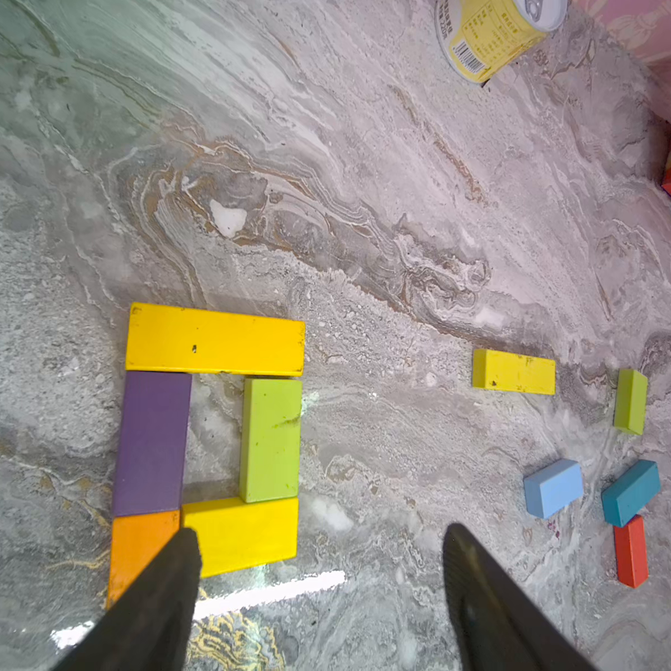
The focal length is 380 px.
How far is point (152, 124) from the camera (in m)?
0.198
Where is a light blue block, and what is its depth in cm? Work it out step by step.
Position in the image: (556, 485)
Edge pixels: (543, 468), (564, 507)
Size in pixels = sqrt((564 - 543)**2 + (507 - 468)**2) = 44 px
Real size ~ 3.6 cm
Distance = focal length * real size / size in pixels = 380 * 3.6 / 44 = 31.1 cm
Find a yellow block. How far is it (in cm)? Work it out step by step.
Position in the image: (179, 339)
Edge pixels: (128, 336), (304, 344)
Size in pixels = sqrt((304 - 128)**2 + (344 - 336)**2) = 176 px
Real size ~ 8.9 cm
Distance = focal length * real size / size in pixels = 380 * 8.9 / 176 = 19.2 cm
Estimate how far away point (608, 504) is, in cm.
37.5
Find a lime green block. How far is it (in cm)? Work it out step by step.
Position in the image: (272, 397)
Edge pixels: (242, 439), (299, 442)
Size in pixels = sqrt((299 - 242)**2 + (442 - 439)**2) = 57 px
Real size ~ 3.2 cm
Distance = focal length * real size / size in pixels = 380 * 3.2 / 57 = 21.3 cm
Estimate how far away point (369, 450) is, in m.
0.250
